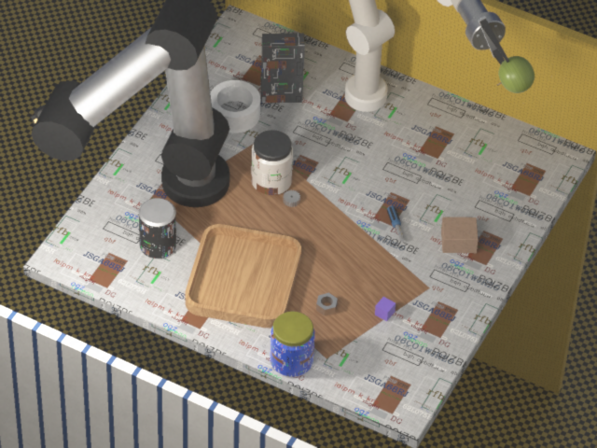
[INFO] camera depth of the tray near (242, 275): 16.9 ft.
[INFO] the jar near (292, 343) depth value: 16.1 ft.
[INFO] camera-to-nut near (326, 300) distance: 16.8 ft.
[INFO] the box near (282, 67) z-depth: 17.7 ft.
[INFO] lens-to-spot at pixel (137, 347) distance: 20.0 ft.
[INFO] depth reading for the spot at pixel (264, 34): 17.6 ft.
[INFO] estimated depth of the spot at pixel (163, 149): 17.0 ft.
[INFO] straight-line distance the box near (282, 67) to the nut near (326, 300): 1.8 ft.
